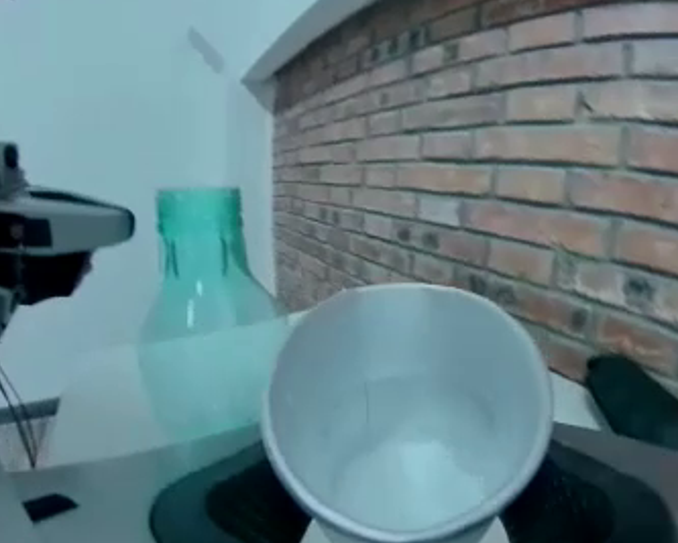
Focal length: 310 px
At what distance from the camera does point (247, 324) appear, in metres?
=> 0.198
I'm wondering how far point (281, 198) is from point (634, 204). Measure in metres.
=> 1.157
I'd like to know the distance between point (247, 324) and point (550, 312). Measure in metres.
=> 0.395
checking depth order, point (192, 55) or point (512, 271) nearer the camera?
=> point (512, 271)
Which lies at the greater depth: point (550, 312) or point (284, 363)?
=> point (550, 312)
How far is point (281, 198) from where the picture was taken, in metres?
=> 1.235
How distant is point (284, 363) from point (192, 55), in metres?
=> 1.551
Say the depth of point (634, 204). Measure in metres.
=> 0.254
